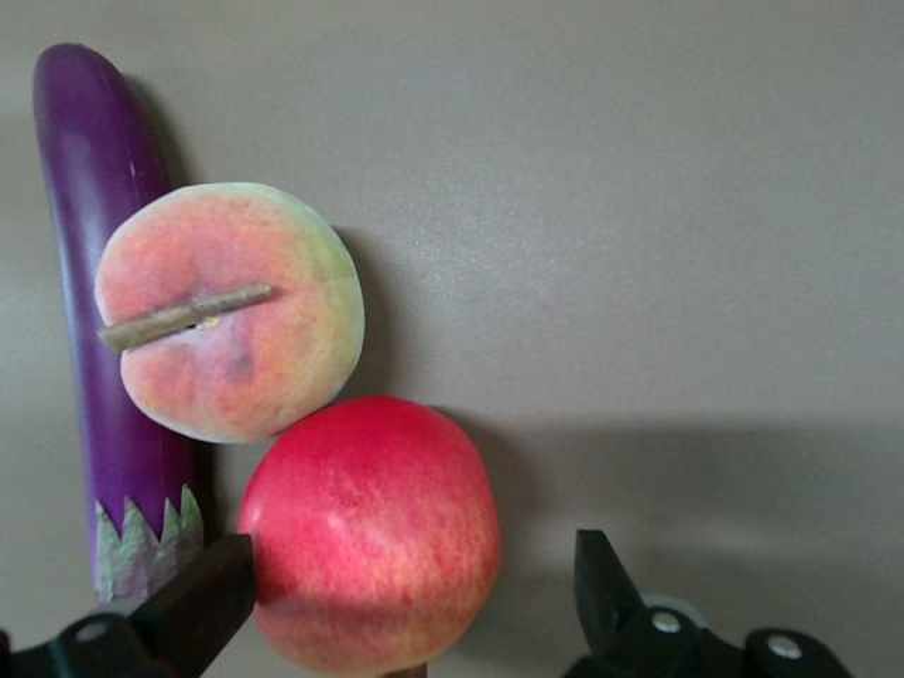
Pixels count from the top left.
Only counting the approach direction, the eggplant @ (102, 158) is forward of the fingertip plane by 4 cm.
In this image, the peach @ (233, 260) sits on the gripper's left.
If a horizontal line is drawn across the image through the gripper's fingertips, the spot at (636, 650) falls below it.
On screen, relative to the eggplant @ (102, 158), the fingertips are lower.
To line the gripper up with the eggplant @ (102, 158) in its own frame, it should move 11 cm to the left and 12 cm up.
